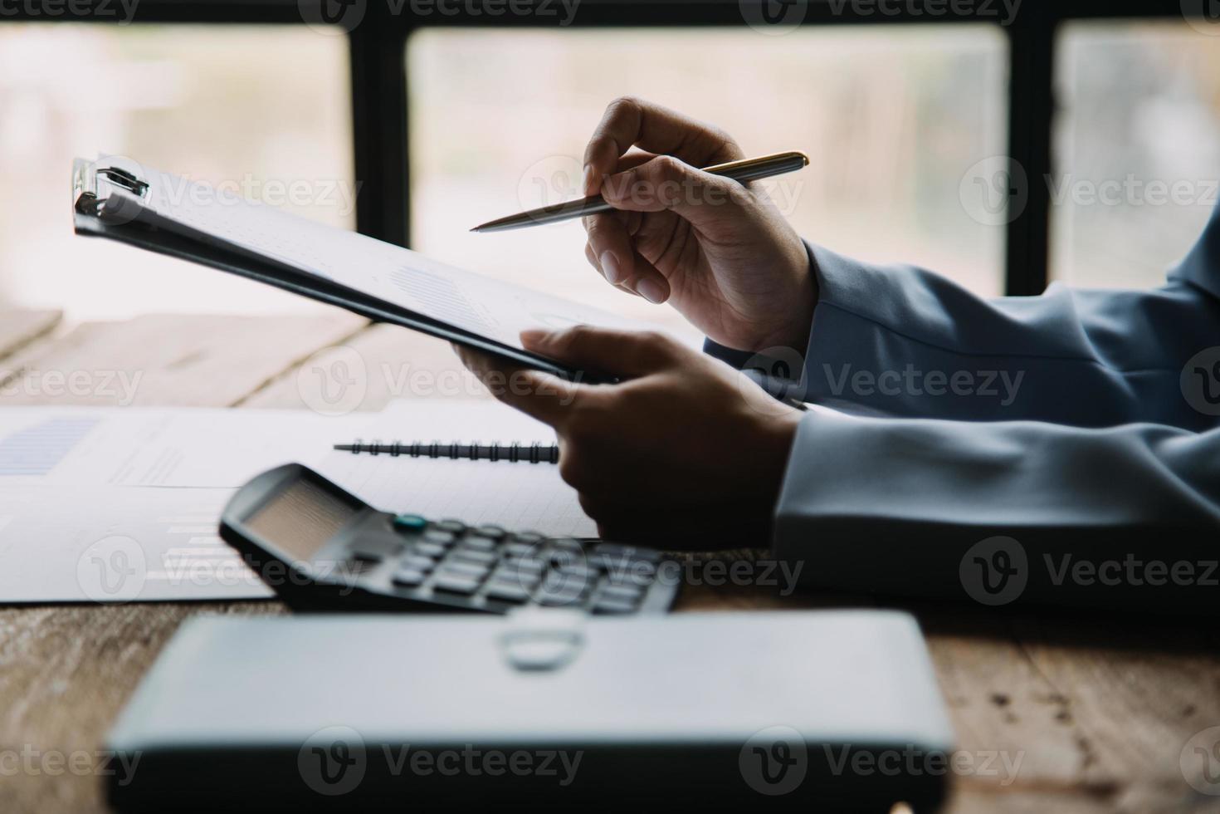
<question>Which of the calculator or the white document at (353, 260) is the shorter distance from the camera?</question>
<answer>The calculator.</answer>
<question>Using depth, how far is the metal clipboard clip at (105, 187) from the white document at (353, 260), in centimetres?</question>
<answer>Roughly 9.3 cm.</answer>
<question>What depth would a depth sensor at the camera report for the clipboard, in centimetres?</question>
<answer>Roughly 54.2 cm.</answer>
